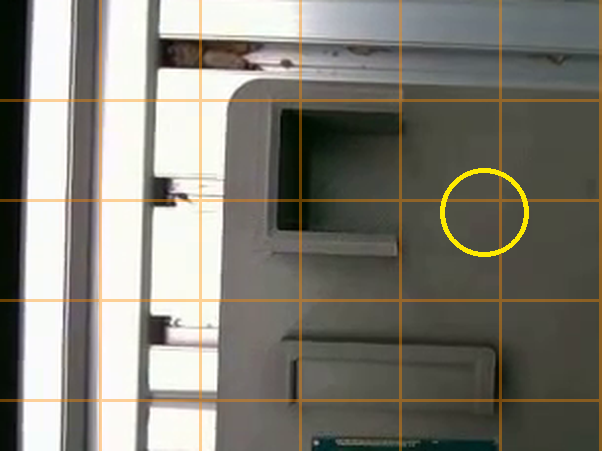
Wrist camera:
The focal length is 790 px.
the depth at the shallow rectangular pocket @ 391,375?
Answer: 20.6 centimeters.
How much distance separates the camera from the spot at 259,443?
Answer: 21.7 centimeters.
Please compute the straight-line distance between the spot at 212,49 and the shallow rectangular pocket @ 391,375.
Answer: 10.7 centimeters.
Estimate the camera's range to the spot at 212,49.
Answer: 23.3 centimeters.
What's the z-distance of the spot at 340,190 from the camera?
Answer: 21.8 centimeters.
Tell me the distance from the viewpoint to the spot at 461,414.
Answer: 21.1 centimeters.
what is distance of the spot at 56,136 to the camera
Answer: 23.1 centimeters.
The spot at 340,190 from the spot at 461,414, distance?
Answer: 7.0 centimeters.
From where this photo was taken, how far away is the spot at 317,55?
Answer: 23.0 centimeters.
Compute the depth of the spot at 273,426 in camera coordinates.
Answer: 21.7 centimeters.
